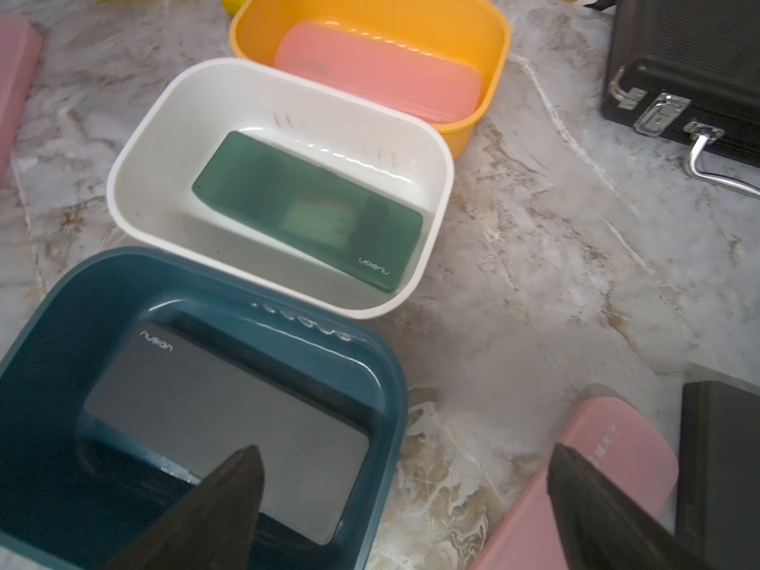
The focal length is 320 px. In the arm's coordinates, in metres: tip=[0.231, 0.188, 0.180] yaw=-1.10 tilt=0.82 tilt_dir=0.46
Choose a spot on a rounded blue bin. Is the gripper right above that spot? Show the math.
Rounded blue bin: pixel (32, 394)
Going straight down, the gripper lands at: (406, 438)
Offset right in the picture ≈ -0.244 m
Offset up in the picture ≈ 0.021 m
Picture right, in the arm's axes = (cos(yaw), sin(yaw)) = (cos(-1.10), sin(-1.10)) = (0.454, -0.891)
Picture up, in the arm's axes = (-sin(yaw), cos(yaw)) = (0.891, 0.454)
Move = offset right * picture right + offset up * picture up = -0.244 * (0.454, -0.891) + 0.021 * (0.891, 0.454) = (-0.092, 0.227) m
Target = tip + move = (0.231, 0.188) + (-0.092, 0.227) = (0.139, 0.415) m
Length of the move = sqrt((-0.092)^2 + 0.227^2) = 0.245 m
Lined up (within 0.02 m)? 0.245 >= 0.02, so no
